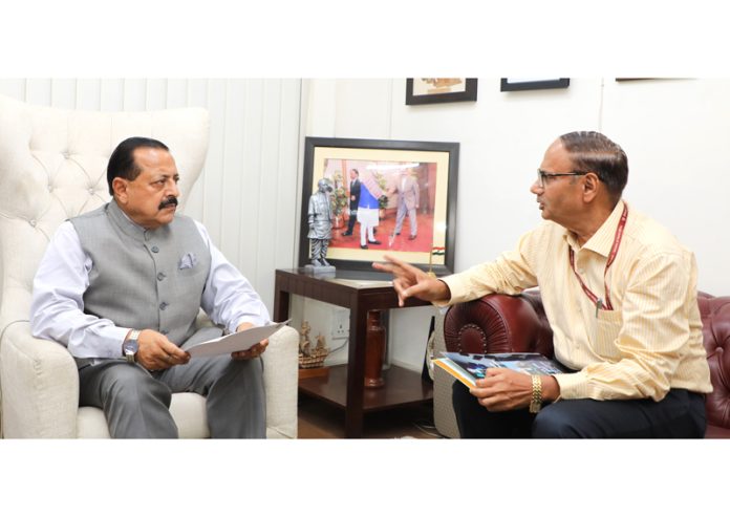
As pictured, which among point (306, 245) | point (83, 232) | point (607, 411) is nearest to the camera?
point (607, 411)

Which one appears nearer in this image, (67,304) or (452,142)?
(67,304)

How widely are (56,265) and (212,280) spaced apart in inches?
18.6

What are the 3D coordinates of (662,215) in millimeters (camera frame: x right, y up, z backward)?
(1044, 151, -2604)

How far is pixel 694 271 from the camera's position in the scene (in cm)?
190

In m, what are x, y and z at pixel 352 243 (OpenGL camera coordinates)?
(-0.05, 0.07, -3.36)

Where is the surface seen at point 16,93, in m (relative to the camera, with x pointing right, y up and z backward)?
(-1.40, 0.66, -2.97)

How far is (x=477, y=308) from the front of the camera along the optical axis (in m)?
2.20

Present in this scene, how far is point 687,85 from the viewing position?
2.50 m

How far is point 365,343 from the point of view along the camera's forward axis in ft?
9.75

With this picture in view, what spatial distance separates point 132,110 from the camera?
325 centimetres

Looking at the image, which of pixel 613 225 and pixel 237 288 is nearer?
pixel 613 225

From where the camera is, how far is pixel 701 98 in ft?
8.09

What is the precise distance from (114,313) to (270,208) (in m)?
1.65

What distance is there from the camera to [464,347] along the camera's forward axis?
223 centimetres

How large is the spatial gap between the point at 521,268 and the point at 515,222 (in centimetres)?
88

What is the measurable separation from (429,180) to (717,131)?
123 cm

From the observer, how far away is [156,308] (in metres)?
2.17

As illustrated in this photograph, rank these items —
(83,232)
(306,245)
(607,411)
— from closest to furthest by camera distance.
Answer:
1. (607,411)
2. (83,232)
3. (306,245)

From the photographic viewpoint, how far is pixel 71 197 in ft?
8.17

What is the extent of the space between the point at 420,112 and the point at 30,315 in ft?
6.87

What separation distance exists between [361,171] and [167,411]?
1693mm

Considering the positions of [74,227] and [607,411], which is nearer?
[607,411]
